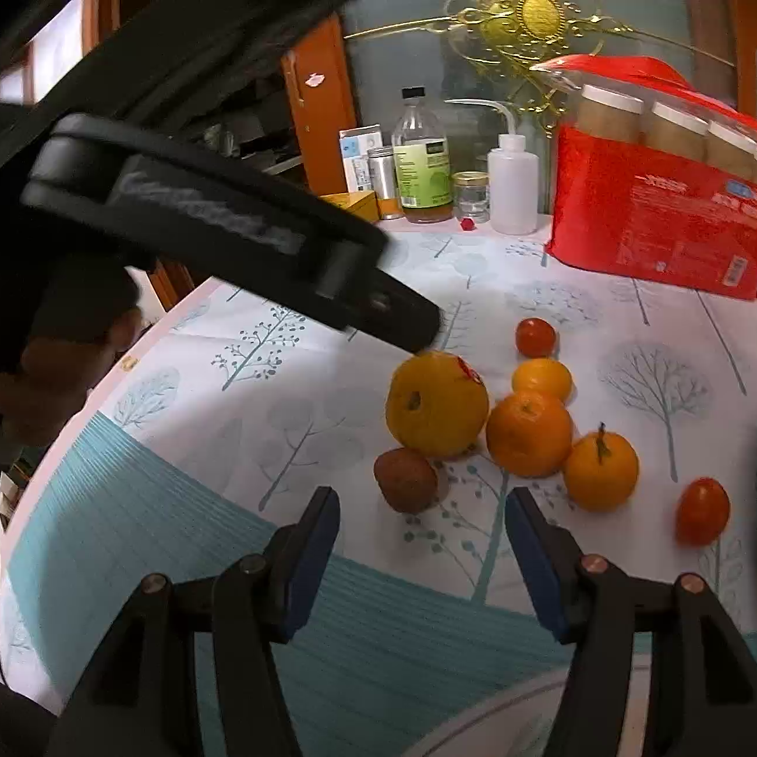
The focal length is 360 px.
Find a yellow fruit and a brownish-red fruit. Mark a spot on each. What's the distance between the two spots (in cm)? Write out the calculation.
Yellow fruit: pixel (438, 405), depth ≈ 16.6 cm
Brownish-red fruit: pixel (406, 481), depth ≈ 16.1 cm
Offset across the image ≈ 3.8 cm
Depth offset = 16.6 − 16.1 = 0.5 cm
Distance = √(offset across the image² + depth offset²) = √(3.8² + 0.5²) = 3.8 cm
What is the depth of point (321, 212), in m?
0.060
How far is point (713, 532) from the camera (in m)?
0.121
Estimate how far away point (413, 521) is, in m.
0.172
